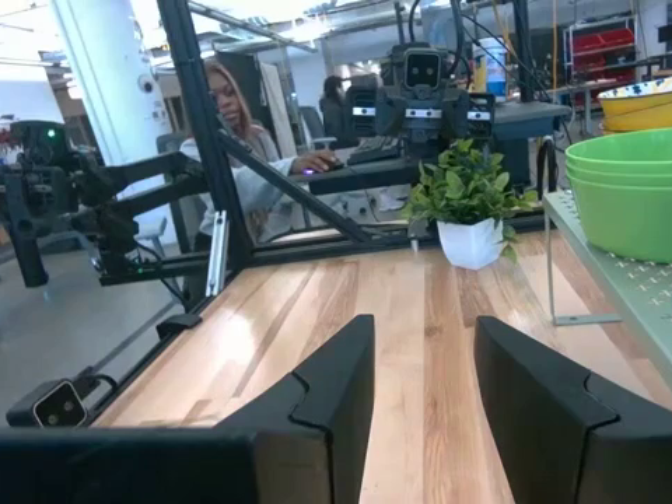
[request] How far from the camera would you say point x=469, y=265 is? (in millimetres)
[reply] 622
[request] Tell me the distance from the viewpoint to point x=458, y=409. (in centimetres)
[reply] 35.9
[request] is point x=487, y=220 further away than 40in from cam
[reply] No
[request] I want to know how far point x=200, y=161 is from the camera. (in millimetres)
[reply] 789
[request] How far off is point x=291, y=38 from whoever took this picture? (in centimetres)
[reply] 410.7
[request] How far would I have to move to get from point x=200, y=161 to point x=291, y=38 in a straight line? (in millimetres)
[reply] 3751
